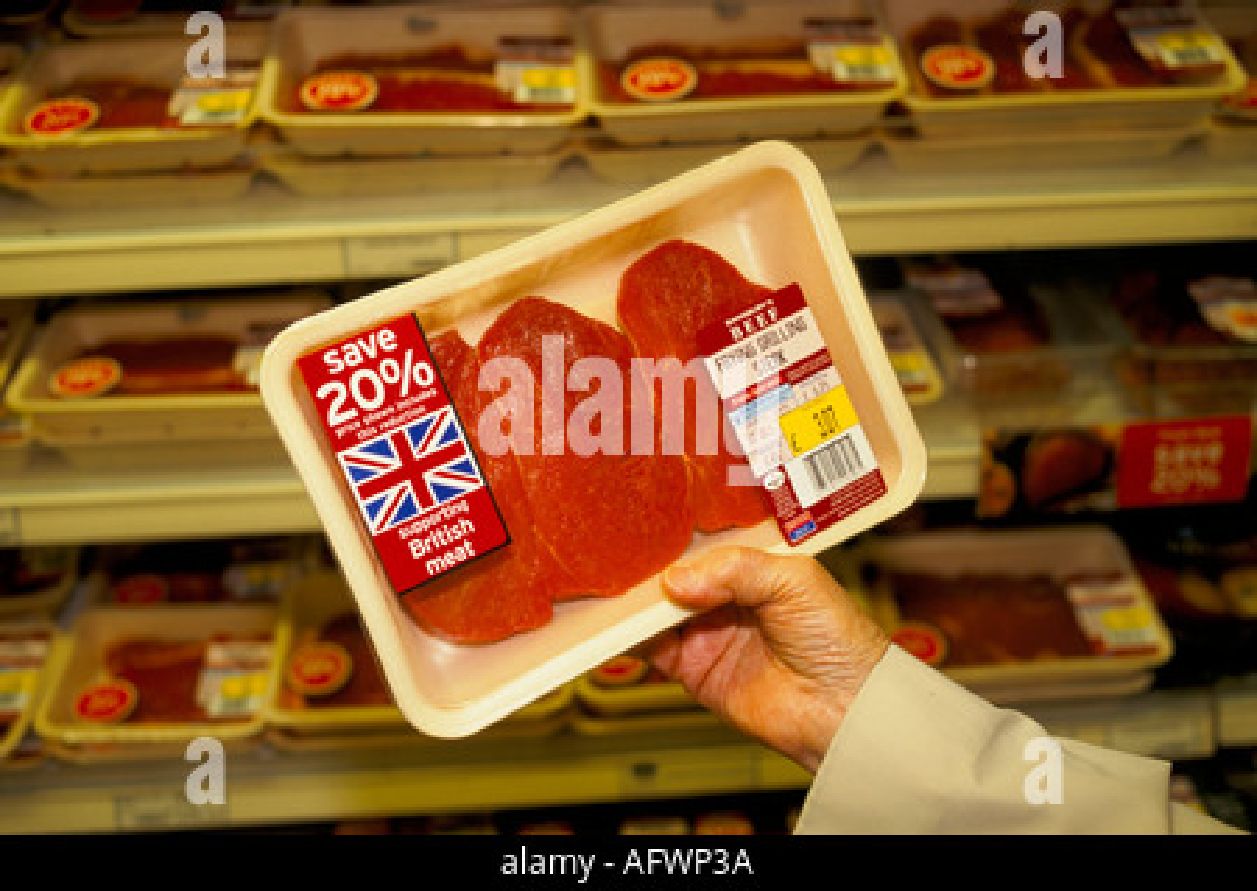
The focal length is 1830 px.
Question: What depth would a depth sensor at the camera report for the slice of red meat at [495, 573], in mm? Answer in JSON.
Answer: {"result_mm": 786}

Question: From where this photo was taken, how far away is the packaged meat tray on shelf at [604, 445], in mm? Answer in JSON.
Answer: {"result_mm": 803}

Question: What distance is the spot at [777, 576] from the camera at, in mm? Answer in JSON.
Answer: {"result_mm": 788}

